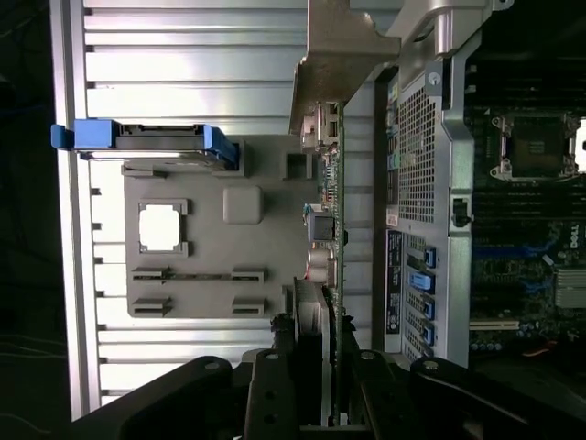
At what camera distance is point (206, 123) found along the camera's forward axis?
40.9 cm

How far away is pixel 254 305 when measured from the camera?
1.293ft

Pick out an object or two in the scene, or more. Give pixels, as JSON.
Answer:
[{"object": "gpu", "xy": [334, 183]}]

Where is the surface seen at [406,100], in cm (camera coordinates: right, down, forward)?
(10.7, -11.6, 33.6)

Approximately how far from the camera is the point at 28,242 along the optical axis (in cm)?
125.0

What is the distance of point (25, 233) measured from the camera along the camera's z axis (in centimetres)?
124.8

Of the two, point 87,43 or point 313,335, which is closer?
point 313,335

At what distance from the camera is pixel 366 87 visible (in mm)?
405

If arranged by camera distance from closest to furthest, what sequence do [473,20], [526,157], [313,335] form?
[313,335] < [473,20] < [526,157]

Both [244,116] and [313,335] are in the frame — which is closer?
[313,335]

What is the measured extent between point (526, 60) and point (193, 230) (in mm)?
411

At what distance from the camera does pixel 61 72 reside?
1.324 feet

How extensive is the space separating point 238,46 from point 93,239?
0.910ft

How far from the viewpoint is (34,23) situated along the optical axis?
1.20 metres

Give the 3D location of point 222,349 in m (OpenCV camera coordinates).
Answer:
(-0.082, 0.148, 0.427)

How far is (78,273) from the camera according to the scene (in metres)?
0.42

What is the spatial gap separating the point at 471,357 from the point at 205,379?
395 millimetres

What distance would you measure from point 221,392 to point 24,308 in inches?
60.07
